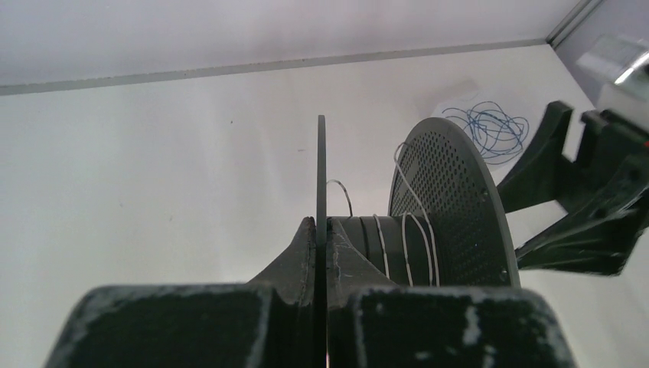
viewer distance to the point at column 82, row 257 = 0.425 m
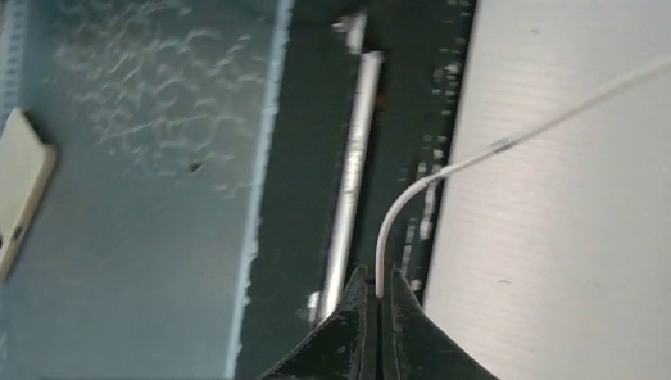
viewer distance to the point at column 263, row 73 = 0.358 m
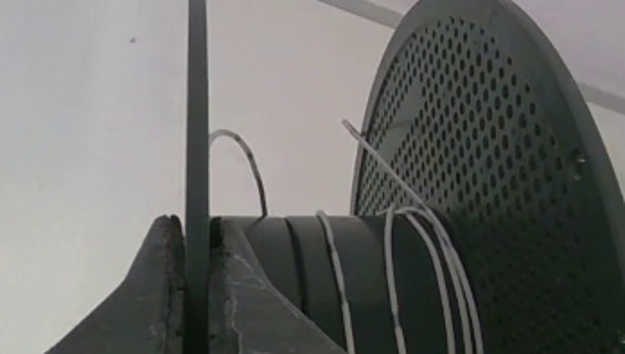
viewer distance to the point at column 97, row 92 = 0.548 m
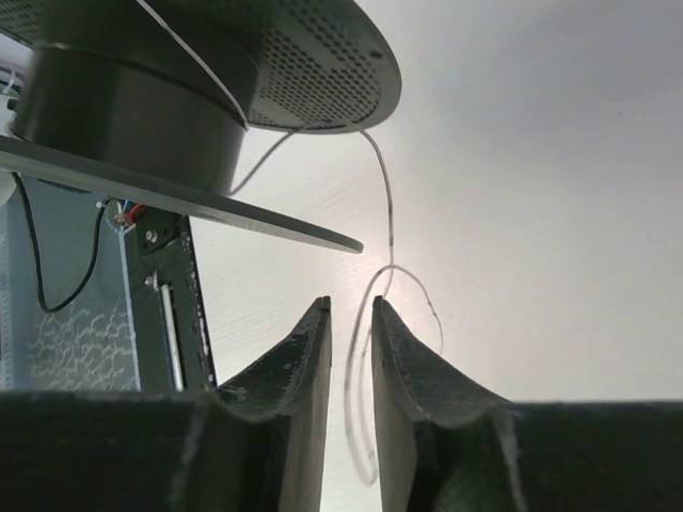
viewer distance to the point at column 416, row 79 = 0.371 m
